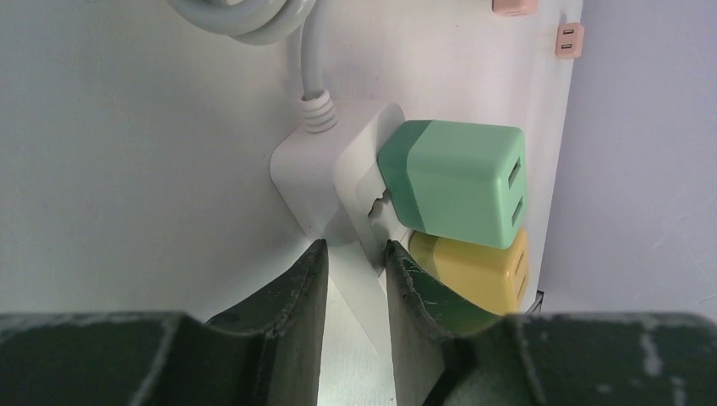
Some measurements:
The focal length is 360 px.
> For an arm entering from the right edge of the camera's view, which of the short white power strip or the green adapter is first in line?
The green adapter
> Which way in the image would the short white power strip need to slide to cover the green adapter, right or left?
Right
